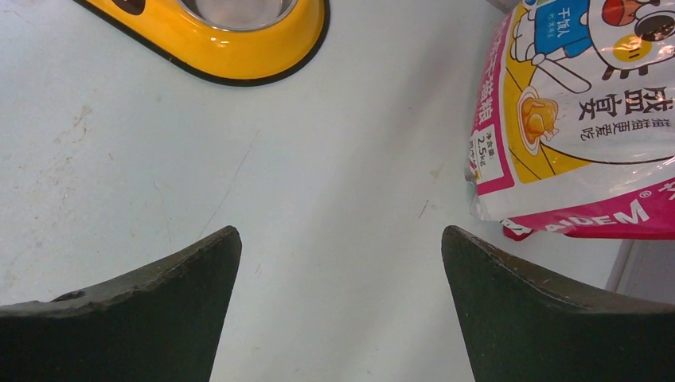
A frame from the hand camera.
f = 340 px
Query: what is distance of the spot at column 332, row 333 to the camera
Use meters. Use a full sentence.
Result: Along the camera's viewing axis, the spot at column 332, row 333 is 0.346 m out.
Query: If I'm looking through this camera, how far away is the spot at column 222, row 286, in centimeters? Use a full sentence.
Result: The distance between the lens and the spot at column 222, row 286 is 12.9 cm.
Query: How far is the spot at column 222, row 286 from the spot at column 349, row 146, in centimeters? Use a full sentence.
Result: From the spot at column 222, row 286 to the spot at column 349, row 146 it is 28.4 cm.
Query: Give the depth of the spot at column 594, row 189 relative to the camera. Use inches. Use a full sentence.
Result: From the lens, the spot at column 594, row 189 is about 10.6 in away.
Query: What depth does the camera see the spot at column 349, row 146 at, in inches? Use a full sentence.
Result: The estimated depth of the spot at column 349, row 146 from the camera is 15.5 in.
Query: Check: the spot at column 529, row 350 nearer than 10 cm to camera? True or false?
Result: true
